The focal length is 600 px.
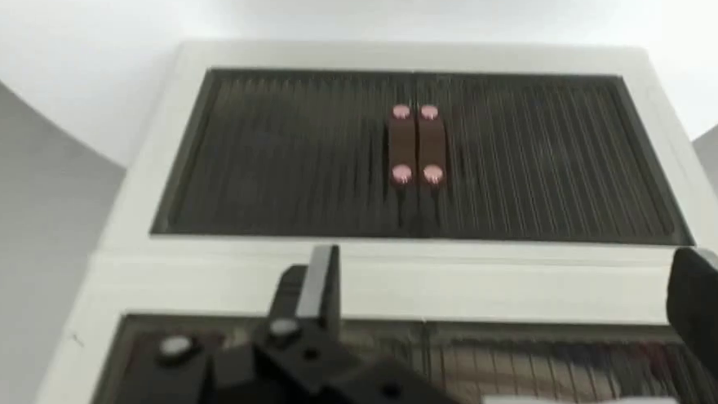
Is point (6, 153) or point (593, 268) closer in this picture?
point (593, 268)

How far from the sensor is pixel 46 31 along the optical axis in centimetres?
59.0

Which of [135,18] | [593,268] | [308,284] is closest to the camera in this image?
[308,284]

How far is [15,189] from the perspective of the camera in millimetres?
1053

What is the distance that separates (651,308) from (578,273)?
50 mm

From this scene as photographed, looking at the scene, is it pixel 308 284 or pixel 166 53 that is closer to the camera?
pixel 308 284

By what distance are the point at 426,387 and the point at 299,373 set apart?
2.3 cm

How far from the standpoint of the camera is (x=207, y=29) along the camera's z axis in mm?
581

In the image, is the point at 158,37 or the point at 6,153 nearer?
the point at 158,37

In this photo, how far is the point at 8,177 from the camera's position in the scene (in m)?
1.071

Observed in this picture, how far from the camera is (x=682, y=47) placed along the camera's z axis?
1.811 feet

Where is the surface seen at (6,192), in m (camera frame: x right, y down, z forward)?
(-0.596, -0.016, 1.050)

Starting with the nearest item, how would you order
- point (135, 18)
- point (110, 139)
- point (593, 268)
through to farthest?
point (593, 268), point (135, 18), point (110, 139)

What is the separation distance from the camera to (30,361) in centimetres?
86.4

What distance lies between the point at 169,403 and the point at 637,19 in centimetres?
56.2

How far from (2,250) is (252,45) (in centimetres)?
65.1

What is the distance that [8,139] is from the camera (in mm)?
1128

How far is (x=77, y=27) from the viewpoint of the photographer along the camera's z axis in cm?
58.6

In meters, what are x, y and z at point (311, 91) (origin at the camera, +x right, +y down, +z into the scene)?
(-0.041, -0.098, 0.531)

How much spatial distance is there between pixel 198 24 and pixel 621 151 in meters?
0.400

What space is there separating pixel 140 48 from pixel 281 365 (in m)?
0.562

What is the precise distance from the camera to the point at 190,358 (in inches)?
4.13

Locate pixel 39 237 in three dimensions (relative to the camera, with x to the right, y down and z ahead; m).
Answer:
(-0.512, 0.058, 0.991)
